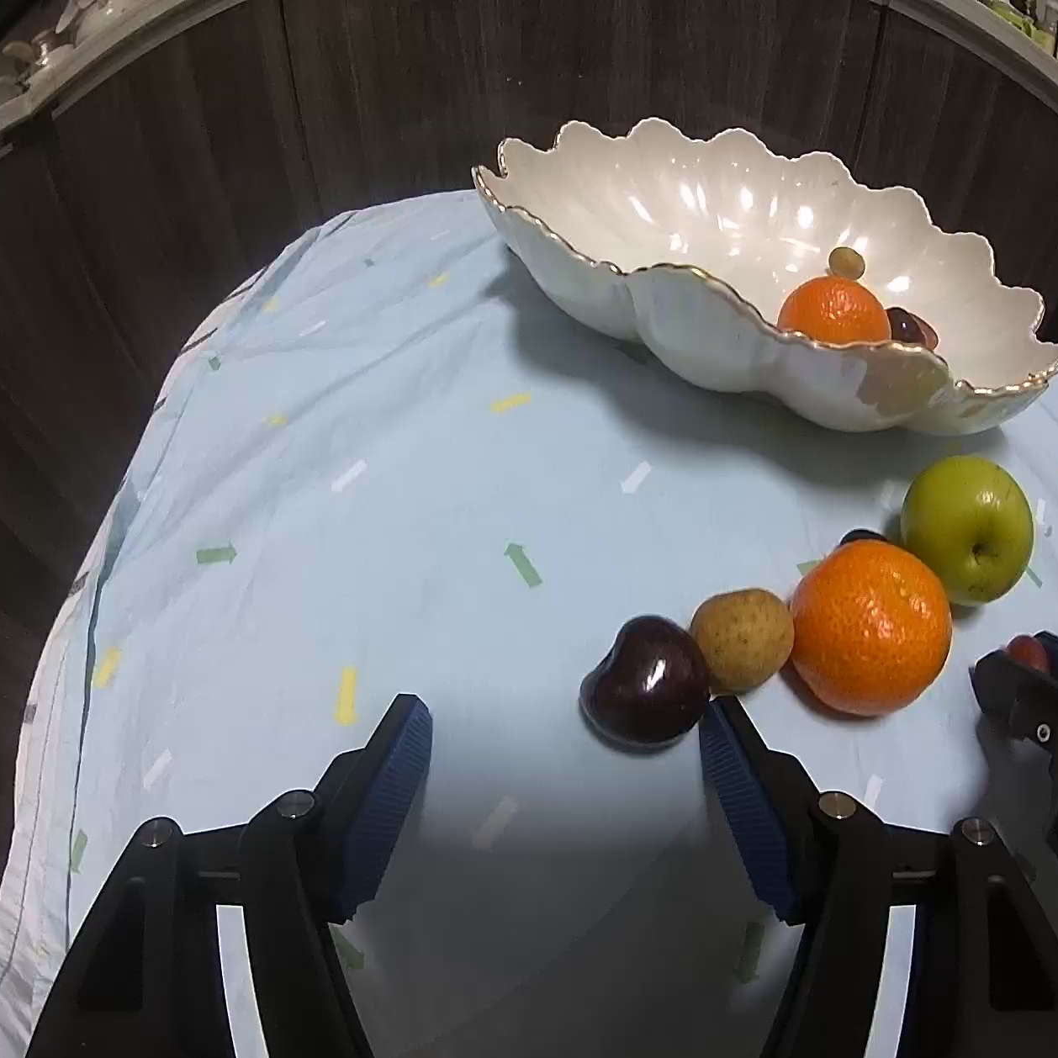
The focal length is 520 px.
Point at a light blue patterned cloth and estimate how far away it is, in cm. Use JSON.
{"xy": [369, 521], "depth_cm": 15.1}
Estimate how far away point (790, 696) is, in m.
0.126
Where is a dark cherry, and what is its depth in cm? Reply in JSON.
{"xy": [646, 695], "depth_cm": 10.5}
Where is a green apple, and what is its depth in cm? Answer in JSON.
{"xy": [966, 531], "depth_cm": 11.7}
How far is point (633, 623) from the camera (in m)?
0.117
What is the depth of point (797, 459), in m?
0.169
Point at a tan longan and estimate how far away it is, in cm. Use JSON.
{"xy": [742, 640], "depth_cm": 11.3}
